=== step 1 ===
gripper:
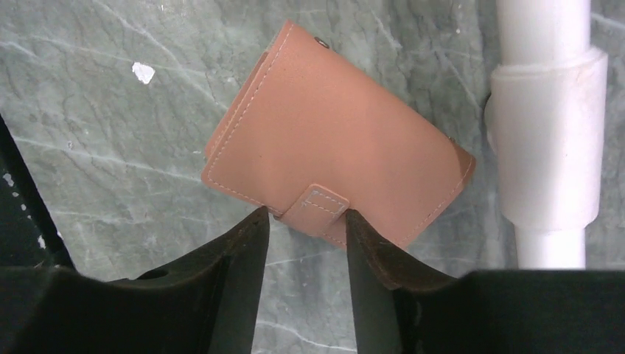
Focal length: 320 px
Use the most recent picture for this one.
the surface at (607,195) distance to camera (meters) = 0.185
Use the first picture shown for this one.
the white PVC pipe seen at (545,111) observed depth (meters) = 0.105
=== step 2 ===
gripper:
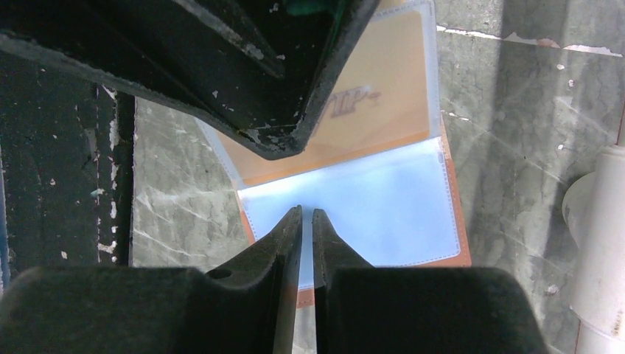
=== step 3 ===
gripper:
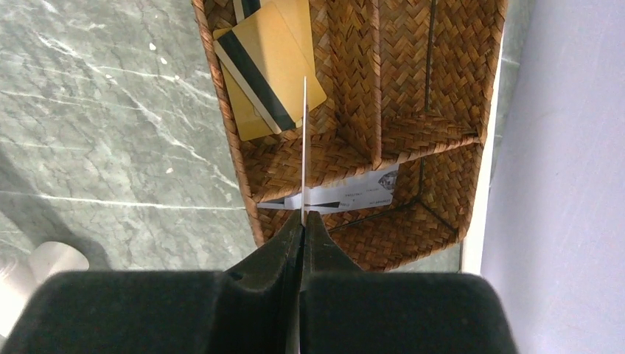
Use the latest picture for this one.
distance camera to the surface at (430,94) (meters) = 0.303
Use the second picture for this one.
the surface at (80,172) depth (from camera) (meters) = 0.164
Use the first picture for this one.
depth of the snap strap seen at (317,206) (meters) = 0.145
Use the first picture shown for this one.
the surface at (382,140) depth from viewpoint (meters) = 0.136
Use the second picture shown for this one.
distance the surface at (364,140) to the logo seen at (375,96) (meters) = 0.020
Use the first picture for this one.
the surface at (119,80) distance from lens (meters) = 0.149
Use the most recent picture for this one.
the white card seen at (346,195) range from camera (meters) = 0.324
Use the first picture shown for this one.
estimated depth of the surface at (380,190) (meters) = 0.146
